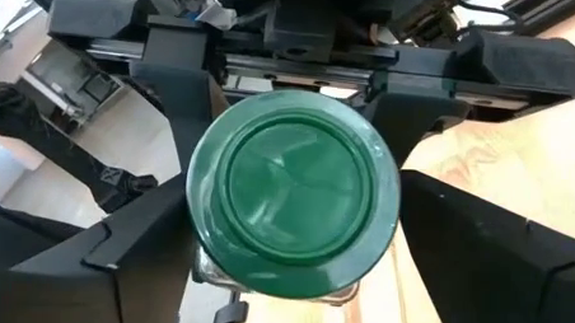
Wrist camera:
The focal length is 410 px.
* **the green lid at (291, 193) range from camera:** 3.2 inches
